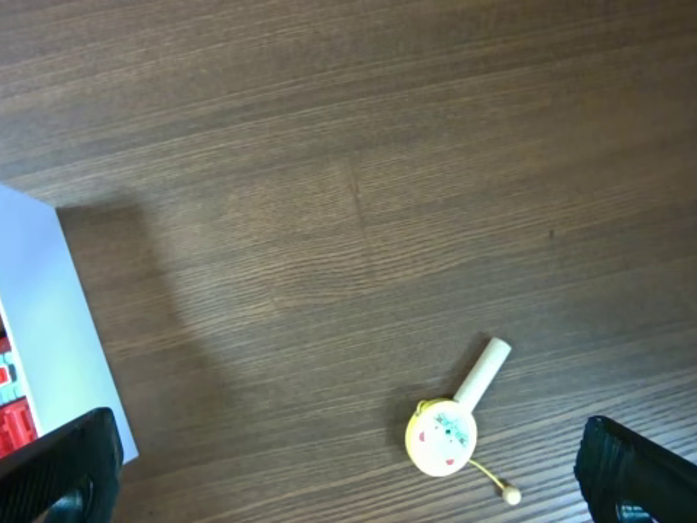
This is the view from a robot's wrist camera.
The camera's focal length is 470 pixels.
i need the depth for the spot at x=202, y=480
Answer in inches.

12.6

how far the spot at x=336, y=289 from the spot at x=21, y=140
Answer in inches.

10.4

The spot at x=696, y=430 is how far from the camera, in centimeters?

32.7

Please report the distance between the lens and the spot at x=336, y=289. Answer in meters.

0.341

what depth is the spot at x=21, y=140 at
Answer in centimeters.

35.8

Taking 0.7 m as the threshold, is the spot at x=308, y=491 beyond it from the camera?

no

